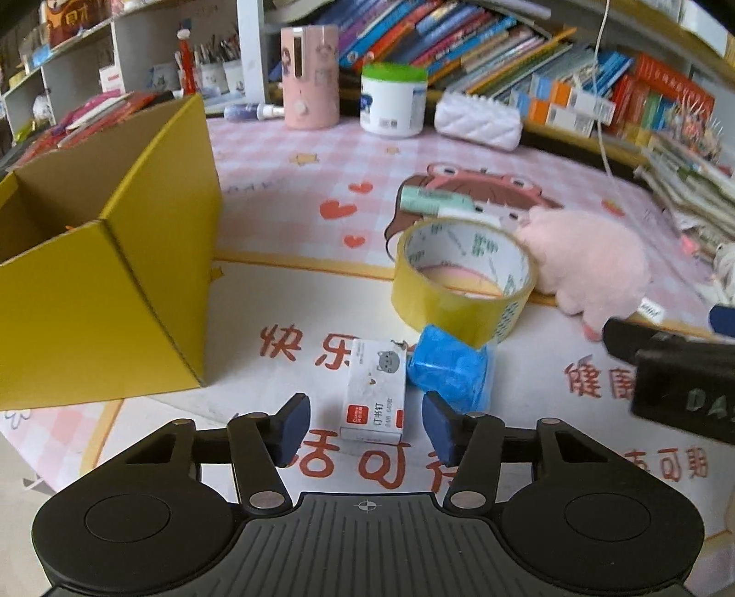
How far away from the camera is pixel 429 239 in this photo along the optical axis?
0.229 meters

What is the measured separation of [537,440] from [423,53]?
0.603 meters

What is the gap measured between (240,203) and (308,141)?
0.548ft

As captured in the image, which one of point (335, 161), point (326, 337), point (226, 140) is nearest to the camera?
point (326, 337)

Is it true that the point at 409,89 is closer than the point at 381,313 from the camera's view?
No

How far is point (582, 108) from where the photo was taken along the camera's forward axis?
401 mm

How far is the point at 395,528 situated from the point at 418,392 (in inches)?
5.28

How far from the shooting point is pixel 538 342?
0.210 m

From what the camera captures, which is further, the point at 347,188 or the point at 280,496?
the point at 347,188

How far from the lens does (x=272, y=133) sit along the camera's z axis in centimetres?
43.4

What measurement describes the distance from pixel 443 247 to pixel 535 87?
41.7cm

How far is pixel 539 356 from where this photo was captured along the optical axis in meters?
0.203

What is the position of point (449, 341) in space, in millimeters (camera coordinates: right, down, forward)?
(42, 13, 180)

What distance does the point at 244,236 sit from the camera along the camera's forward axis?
0.272 metres

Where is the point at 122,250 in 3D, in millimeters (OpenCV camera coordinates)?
(-92, -25, 102)

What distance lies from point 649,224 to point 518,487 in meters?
0.424

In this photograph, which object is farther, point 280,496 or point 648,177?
point 648,177

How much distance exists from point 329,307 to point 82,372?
16.1 centimetres

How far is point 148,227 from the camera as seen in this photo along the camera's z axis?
0.128 metres

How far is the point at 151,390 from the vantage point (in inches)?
6.65

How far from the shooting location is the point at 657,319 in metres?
0.167

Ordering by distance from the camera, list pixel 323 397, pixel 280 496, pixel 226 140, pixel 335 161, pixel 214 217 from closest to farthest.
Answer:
pixel 280 496 → pixel 323 397 → pixel 214 217 → pixel 335 161 → pixel 226 140

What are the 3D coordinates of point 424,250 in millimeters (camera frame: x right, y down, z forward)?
(38, -46, 234)
